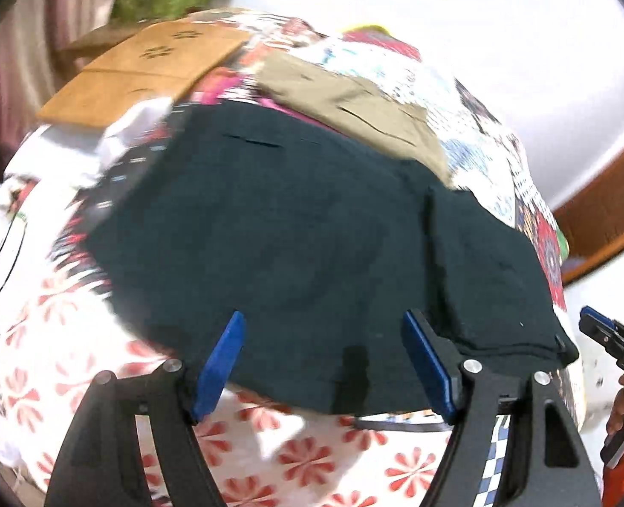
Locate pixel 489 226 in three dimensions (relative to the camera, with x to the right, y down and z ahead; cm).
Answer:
(19.4, -2.8, 23.8)

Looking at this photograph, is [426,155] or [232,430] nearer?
[232,430]

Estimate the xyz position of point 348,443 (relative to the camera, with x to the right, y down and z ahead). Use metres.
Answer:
(0.022, 0.125, 0.138)

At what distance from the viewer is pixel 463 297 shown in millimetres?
182

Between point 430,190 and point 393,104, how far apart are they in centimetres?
22.6

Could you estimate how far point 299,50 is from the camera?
50.4cm

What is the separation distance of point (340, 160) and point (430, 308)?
0.453 ft

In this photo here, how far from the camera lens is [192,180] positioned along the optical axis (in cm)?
15.7

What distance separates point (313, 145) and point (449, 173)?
229mm

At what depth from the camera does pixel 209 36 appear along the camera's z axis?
0.454 m

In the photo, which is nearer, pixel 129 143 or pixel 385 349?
pixel 385 349

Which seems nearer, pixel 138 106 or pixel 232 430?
pixel 232 430

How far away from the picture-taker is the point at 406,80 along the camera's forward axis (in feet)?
1.626

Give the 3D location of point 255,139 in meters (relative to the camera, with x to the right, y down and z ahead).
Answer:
(-0.045, -0.089, 0.188)

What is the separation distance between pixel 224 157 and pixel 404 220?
15.3cm

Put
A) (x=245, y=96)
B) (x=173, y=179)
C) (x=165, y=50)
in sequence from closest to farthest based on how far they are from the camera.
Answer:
(x=173, y=179) < (x=245, y=96) < (x=165, y=50)

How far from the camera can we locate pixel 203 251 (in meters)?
0.137

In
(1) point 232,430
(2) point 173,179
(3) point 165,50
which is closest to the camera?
(1) point 232,430

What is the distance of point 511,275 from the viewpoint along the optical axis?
0.212 metres

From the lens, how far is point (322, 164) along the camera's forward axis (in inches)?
7.84

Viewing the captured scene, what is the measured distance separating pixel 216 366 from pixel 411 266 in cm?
16.0

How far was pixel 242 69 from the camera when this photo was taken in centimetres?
58.4

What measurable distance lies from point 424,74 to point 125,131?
66.5 centimetres
